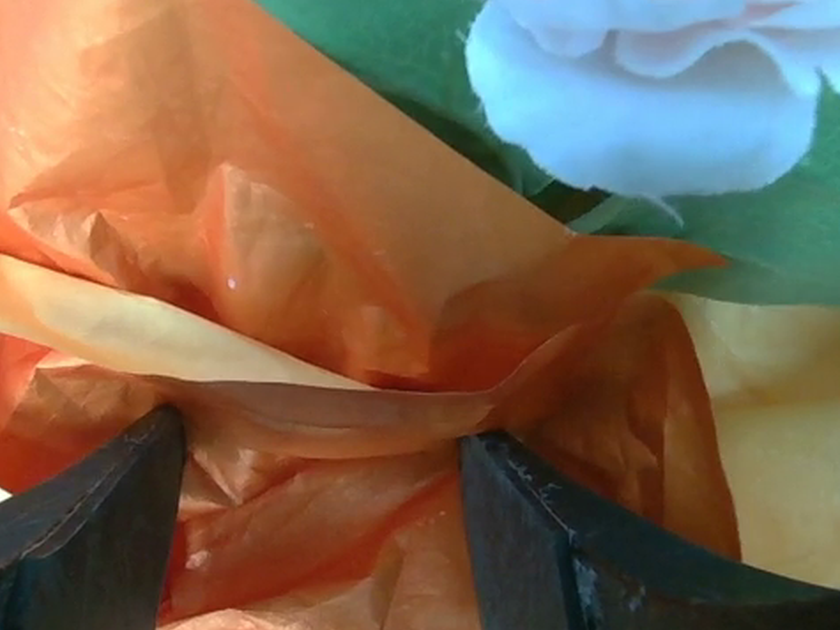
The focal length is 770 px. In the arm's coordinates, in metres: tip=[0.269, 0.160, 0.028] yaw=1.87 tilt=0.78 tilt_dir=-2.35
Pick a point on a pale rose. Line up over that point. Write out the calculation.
Pale rose: pixel (664, 32)
Where the gripper would land: (317, 435)
Gap right in the image ≈ 0.058 m
Gap up in the image ≈ 0.067 m
Image right, in the arm's axes = (cos(yaw), sin(yaw)) = (cos(1.87), sin(1.87)) = (-0.295, 0.956)
Image up, in the arm's axes = (-sin(yaw), cos(yaw)) = (-0.956, -0.295)
Move = gap right · image right + gap up · image up = 0.058 · (-0.295, 0.956) + 0.067 · (-0.956, -0.295) = (-0.081, 0.036) m
Target = tip + move = (0.269, 0.160) + (-0.081, 0.036) = (0.188, 0.196) m
Length of the move = √((-0.081)² + 0.036²) = 0.089 m
Lined up to begin with (within 0.02 m)? 0.089 ≥ 0.02, so no
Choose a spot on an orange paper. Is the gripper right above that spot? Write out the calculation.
Orange paper: pixel (92, 215)
Where the gripper would land: (317, 435)
Gap right in the image ≈ -0.024 m
Gap up in the image ≈ 0.043 m
Image right, in the arm's axes = (cos(yaw), sin(yaw)) = (cos(1.87), sin(1.87)) = (-0.295, 0.956)
Image up, in the arm's axes = (-sin(yaw), cos(yaw)) = (-0.956, -0.295)
Move = gap right · image right + gap up · image up = -0.024 · (-0.295, 0.956) + 0.043 · (-0.956, -0.295) = (-0.034, -0.036) m
Target = tip + move = (0.269, 0.160) + (-0.034, -0.036) = (0.235, 0.124) m
Length of the move = √((-0.034)² + (-0.036)²) = 0.050 m
Lined up (within 0.02 m)? 0.050 ≥ 0.02, so no
